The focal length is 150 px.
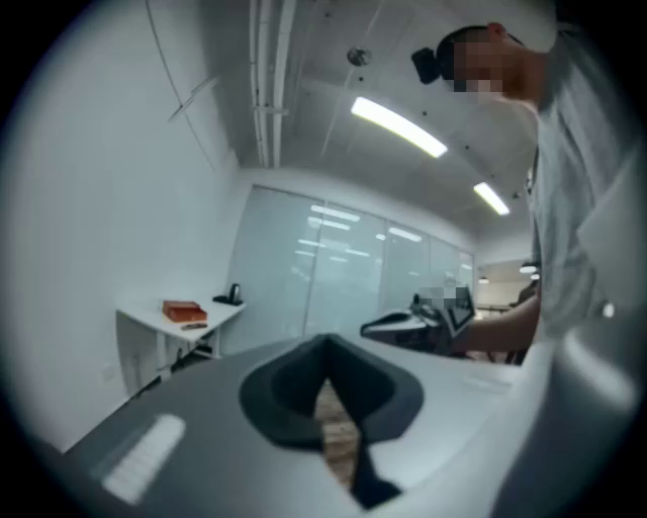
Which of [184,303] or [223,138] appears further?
[223,138]

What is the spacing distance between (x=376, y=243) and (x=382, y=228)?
302 mm

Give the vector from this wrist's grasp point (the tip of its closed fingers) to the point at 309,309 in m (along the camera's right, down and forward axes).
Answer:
(-0.196, 0.576, 1.841)

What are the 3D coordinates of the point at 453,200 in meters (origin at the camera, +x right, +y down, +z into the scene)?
(3.342, -1.567, 3.109)

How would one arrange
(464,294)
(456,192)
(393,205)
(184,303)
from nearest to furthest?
(464,294), (184,303), (393,205), (456,192)

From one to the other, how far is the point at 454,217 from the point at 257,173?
4322 millimetres

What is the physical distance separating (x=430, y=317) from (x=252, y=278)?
1.941 metres

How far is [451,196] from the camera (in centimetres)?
302.8

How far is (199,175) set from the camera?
111.7cm

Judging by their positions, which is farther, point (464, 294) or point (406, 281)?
point (406, 281)

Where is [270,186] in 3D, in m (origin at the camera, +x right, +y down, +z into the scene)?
(-0.772, -1.074, 2.003)

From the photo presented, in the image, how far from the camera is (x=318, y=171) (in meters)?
2.225

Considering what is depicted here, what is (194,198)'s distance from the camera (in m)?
1.146

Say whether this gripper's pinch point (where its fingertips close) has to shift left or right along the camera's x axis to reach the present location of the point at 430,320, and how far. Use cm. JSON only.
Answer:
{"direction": "right", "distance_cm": 15.6}

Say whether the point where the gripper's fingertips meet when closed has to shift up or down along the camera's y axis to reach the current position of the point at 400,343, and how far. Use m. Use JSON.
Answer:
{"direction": "down", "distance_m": 0.072}

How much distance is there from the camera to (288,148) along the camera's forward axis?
2150 millimetres

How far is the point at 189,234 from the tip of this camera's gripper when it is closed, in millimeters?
1727

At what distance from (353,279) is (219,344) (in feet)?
6.517

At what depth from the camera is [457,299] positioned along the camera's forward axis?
18.0cm

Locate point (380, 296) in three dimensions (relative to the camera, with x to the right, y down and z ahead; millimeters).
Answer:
(863, 547, 2226)

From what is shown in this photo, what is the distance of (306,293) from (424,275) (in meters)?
2.131

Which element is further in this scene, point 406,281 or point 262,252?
point 406,281

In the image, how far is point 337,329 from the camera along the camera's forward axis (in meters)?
2.004

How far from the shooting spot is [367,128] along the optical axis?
200.9 cm

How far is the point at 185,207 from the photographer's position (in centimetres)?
105.2

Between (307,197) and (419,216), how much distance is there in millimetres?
2152

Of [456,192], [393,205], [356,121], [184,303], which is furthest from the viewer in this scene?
[456,192]
